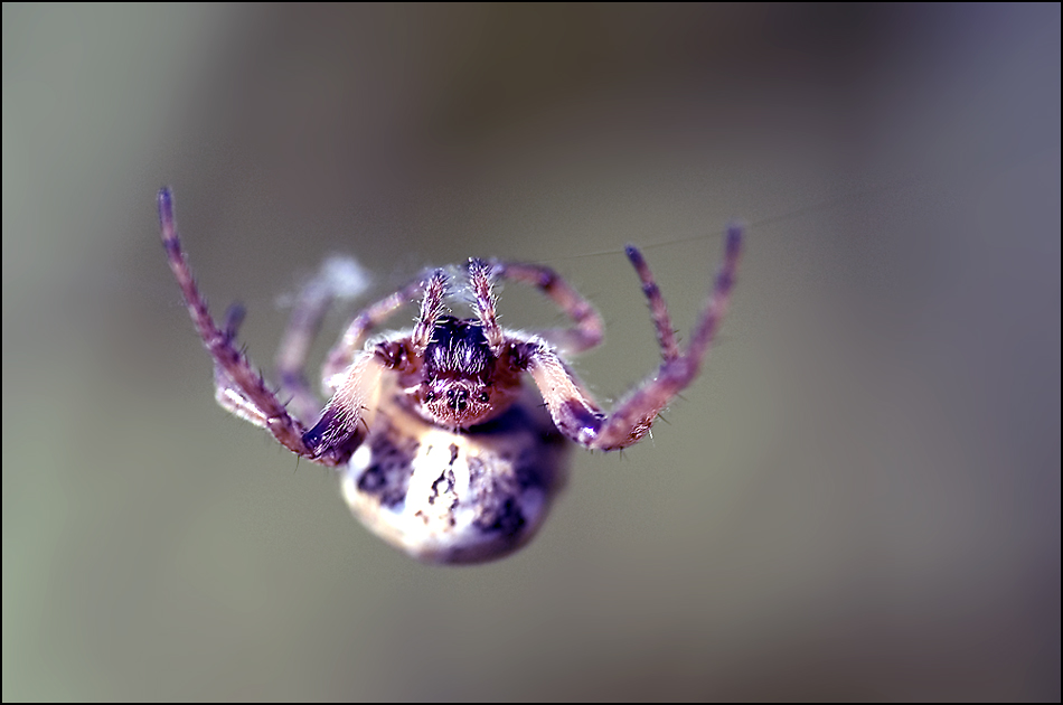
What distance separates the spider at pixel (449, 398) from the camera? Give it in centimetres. The distance between the lens and the spider at pixel (449, 398) is 2.7 cm.
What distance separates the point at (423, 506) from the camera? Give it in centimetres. The distance between the lens and the point at (423, 506) is 2.9 cm.
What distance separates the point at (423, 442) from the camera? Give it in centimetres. The distance between the lens and the point at (423, 442) is 3.0 cm.
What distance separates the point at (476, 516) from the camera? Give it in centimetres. The distance between the lens and the point at (476, 516) is 2.9 cm.
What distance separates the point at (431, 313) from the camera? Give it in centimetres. The distance between the lens and the point at (431, 313) is 2.6 cm.
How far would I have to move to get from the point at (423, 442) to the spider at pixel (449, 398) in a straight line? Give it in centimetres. A straight line from the point at (423, 442) to the spider at pixel (449, 398) would be 0.3 cm long.
